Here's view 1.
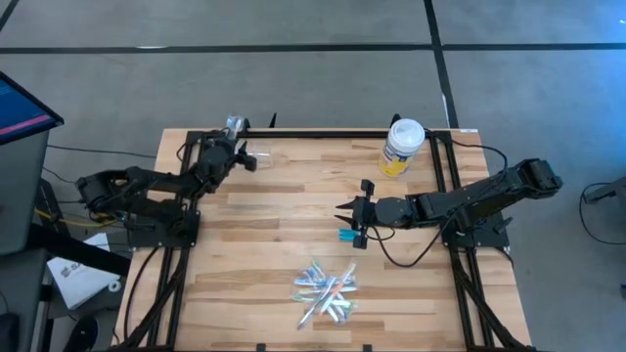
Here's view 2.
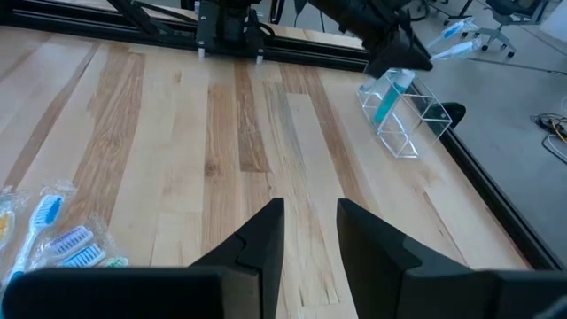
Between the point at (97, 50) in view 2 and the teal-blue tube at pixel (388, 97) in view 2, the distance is 0.48 m.
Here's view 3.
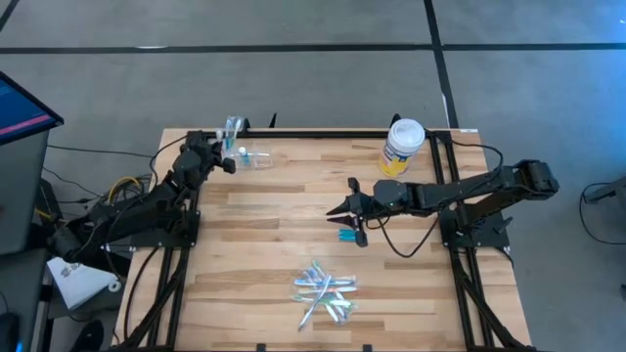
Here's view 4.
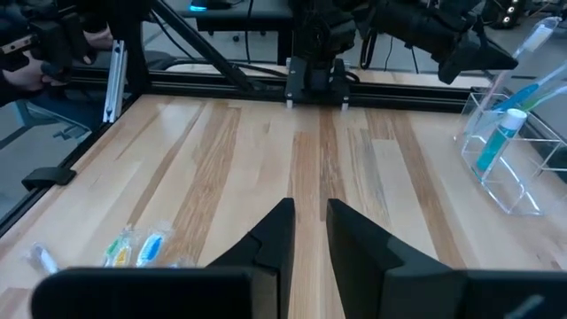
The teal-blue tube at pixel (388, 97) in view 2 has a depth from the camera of 0.47 m.
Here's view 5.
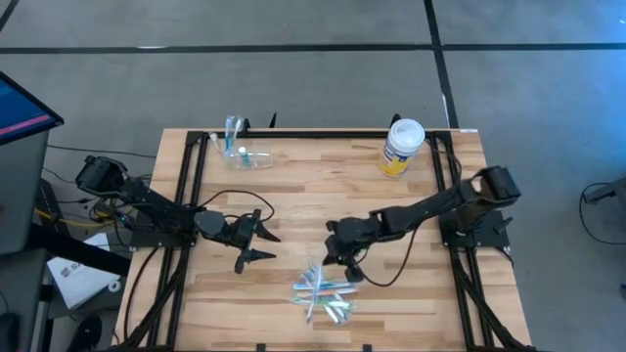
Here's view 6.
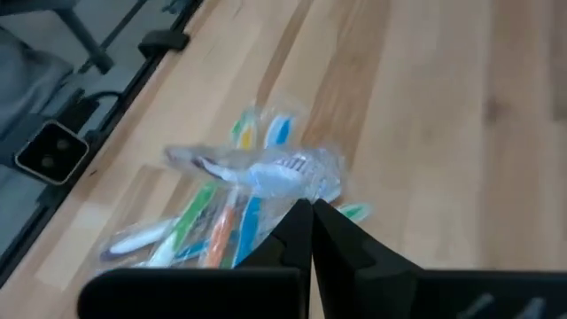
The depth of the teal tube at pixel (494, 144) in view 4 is 0.40 m.
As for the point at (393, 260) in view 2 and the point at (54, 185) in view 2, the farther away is the point at (54, 185) in view 2.
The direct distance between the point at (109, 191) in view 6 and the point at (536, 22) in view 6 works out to 0.41 m.
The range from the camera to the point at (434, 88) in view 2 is 2.80 m.
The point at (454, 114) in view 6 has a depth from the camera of 0.23 m.
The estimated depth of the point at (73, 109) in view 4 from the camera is 1.16 m.
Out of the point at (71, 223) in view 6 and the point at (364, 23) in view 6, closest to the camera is the point at (71, 223) in view 6.
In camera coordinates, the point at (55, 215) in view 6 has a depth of 0.24 m.
